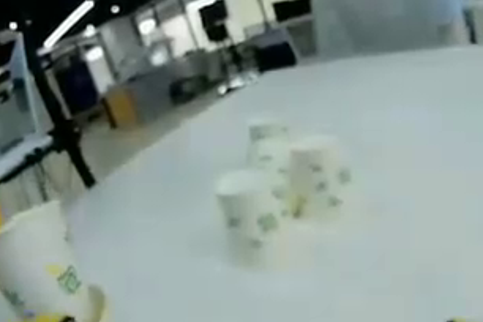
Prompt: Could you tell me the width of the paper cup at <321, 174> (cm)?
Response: 6.2

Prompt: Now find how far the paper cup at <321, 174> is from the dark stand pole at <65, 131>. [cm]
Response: 71.4

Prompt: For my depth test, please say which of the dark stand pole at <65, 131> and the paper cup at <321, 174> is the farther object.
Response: dark stand pole

